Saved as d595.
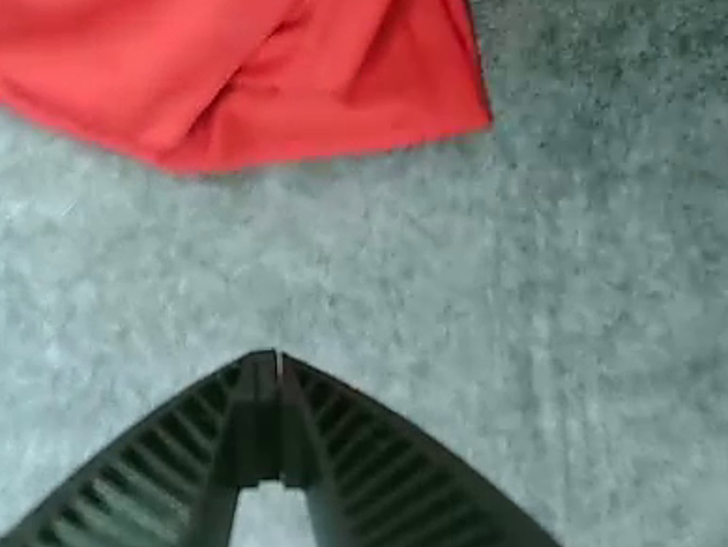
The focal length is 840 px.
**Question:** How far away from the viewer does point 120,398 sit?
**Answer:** 24.9 centimetres

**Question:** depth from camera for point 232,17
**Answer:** 18.5 centimetres

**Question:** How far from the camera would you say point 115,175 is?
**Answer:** 24.0 centimetres

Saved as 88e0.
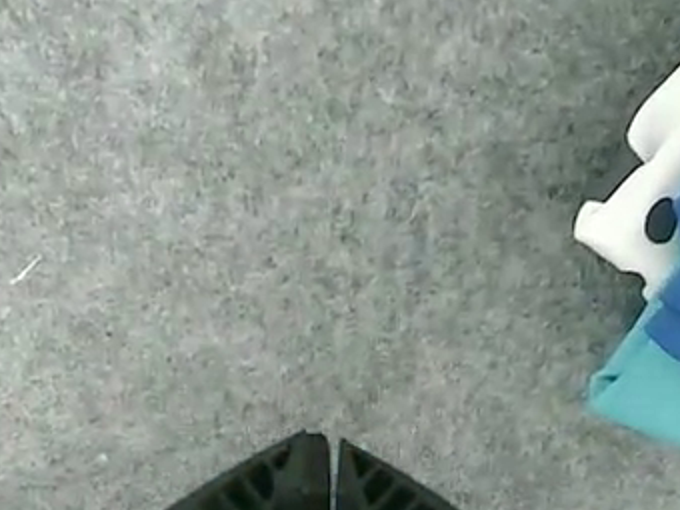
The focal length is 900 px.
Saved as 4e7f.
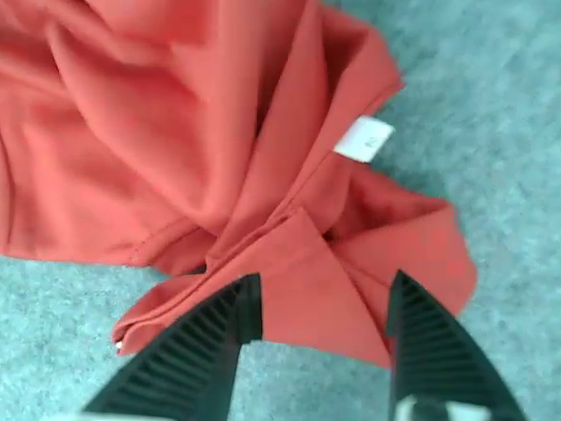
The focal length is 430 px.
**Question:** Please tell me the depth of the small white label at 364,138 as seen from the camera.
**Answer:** 16.9 centimetres

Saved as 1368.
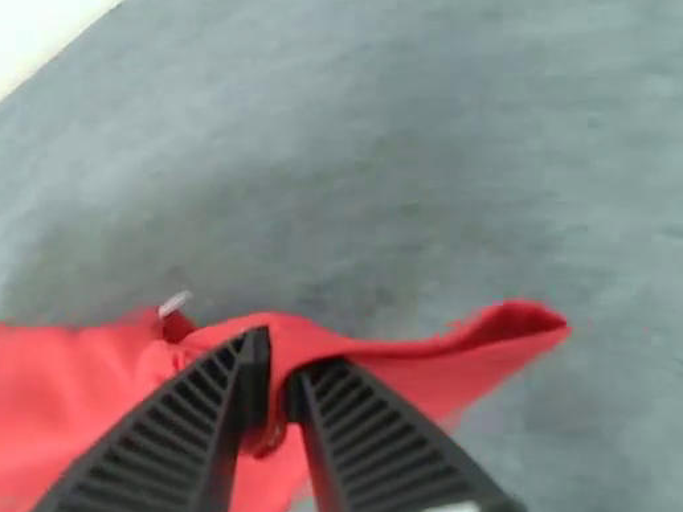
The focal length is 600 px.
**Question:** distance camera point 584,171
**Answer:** 28.3 centimetres

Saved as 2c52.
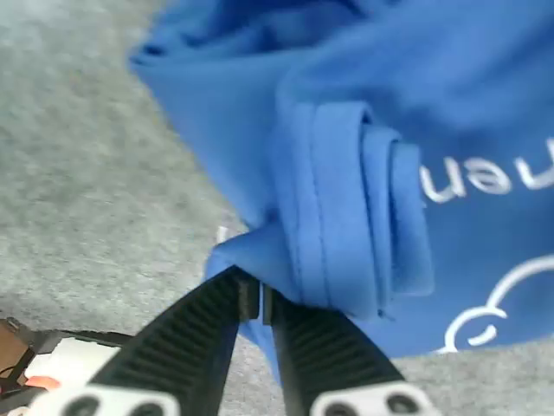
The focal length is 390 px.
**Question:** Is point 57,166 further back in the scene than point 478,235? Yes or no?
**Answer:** yes

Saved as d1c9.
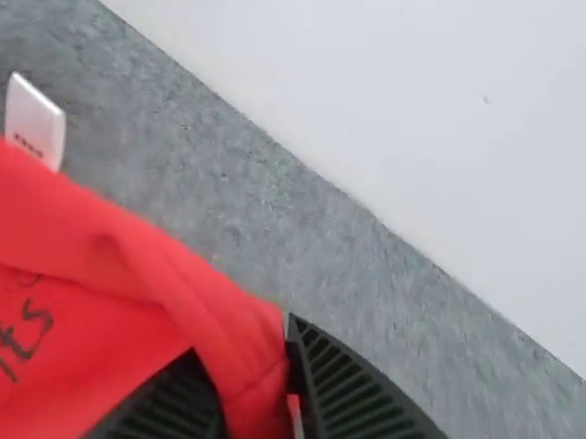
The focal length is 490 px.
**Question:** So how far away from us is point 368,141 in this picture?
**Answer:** 38.9 centimetres

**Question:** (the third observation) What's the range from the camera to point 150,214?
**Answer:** 19.1 centimetres

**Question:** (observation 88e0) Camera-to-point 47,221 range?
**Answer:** 23.4 centimetres

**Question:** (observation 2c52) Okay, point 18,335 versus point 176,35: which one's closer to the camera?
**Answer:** point 176,35

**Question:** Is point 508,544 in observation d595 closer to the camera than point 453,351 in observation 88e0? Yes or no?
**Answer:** yes

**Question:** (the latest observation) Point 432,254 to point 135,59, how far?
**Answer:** 28.1 centimetres

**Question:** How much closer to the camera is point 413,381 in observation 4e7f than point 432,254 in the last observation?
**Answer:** 34.3 centimetres

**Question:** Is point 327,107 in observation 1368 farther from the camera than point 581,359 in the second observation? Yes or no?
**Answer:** yes

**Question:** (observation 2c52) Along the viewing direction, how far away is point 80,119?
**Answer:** 14.6 centimetres

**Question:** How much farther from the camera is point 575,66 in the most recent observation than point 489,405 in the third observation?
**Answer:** 22.5 centimetres

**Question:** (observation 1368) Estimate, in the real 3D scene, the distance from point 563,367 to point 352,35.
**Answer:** 19.5 centimetres

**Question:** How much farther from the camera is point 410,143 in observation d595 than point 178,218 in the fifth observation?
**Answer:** 4.7 centimetres

